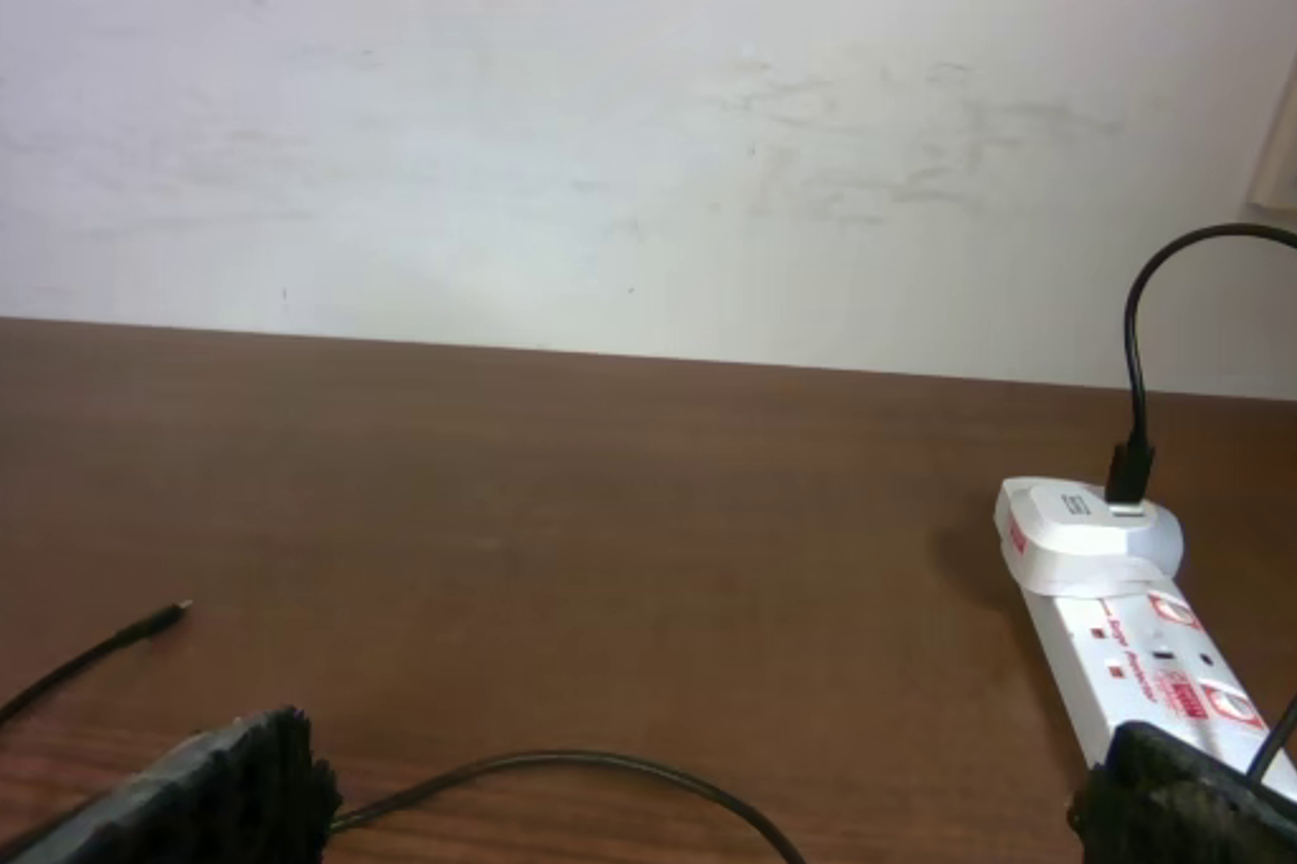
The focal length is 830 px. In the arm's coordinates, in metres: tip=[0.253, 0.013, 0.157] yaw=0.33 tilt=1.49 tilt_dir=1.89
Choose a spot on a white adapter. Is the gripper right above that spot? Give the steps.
White adapter: at (1093, 553)
Going straight down, the gripper lands: below the image
Error right in the image ≈ 0.164 m
Error up in the image ≈ 0.216 m
Image right, in the arm's axes = (cos(yaw), sin(yaw)) = (cos(0.33), sin(0.33)) = (0.946, 0.324)
Image up, in the arm's axes = (-sin(yaw), cos(yaw)) = (-0.324, 0.946)
Move = error right × image right + error up × image up = 0.164 × (0.946, 0.324) + 0.216 × (-0.324, 0.946) = (0.085, 0.257) m
Goal = tip + move = (0.253, 0.013) + (0.085, 0.257) = (0.338, 0.270) m
Distance to move = √(0.085² + 0.257²) = 0.271 m
Lined up (within 0.02 m)? 0.271 ≥ 0.02, so no
